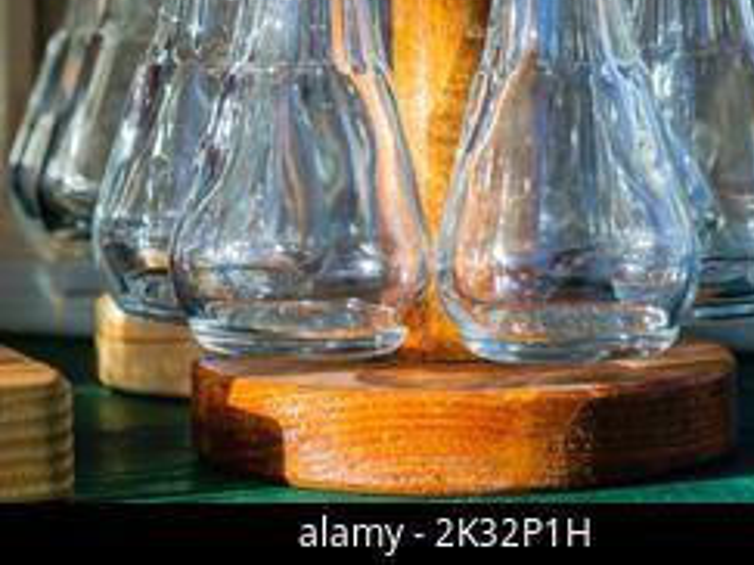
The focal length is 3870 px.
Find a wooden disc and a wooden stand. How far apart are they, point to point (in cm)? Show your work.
Wooden disc: pixel (466, 423), depth ~ 64.7 cm
Wooden stand: pixel (445, 38), depth ~ 69.8 cm
Gap in the image plane ~ 6.2 cm
Depth gap = 69.8 - 64.7 = 5.1 cm
Total distance = sqrt(gap in the image plane**2 + depth gap**2) = sqrt(6.2**2 + 5.1**2) = 8.0 cm
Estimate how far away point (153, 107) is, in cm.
73.4
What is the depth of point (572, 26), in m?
0.669
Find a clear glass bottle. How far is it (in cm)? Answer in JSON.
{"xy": [563, 97], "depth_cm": 66.3}
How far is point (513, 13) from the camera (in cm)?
67.2
